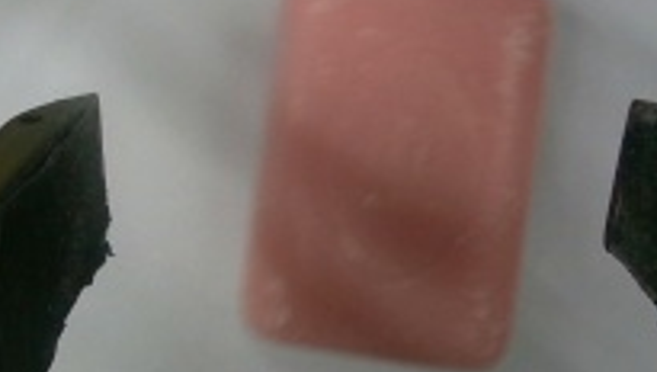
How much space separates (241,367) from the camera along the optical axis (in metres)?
0.16

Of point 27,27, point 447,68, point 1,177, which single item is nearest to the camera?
point 1,177

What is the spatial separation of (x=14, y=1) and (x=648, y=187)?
13.5cm

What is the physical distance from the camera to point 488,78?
0.13 metres

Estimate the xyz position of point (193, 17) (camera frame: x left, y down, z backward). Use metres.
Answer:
(0.031, -0.038, -0.155)

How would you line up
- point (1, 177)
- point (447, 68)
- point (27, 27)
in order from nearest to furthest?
1. point (1, 177)
2. point (447, 68)
3. point (27, 27)

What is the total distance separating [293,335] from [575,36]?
0.09 meters

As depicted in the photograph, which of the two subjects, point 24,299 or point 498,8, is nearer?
point 24,299

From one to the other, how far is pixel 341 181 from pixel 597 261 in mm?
72

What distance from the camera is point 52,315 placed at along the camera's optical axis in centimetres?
8.2

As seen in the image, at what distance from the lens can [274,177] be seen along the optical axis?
0.13m

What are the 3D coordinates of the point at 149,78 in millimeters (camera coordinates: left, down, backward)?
(41, -25, -156)

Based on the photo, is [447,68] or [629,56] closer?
[447,68]

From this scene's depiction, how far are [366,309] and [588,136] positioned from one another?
0.07 metres

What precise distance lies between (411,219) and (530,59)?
0.04 metres

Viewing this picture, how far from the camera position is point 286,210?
0.433ft

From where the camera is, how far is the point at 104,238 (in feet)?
0.33

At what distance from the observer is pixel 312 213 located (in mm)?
131

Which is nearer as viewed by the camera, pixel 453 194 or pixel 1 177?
pixel 1 177

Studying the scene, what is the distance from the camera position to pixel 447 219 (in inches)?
5.18

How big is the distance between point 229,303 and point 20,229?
0.305 ft

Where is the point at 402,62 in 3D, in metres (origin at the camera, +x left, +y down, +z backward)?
(-0.013, -0.023, -0.127)

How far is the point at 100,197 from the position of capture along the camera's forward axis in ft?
0.32
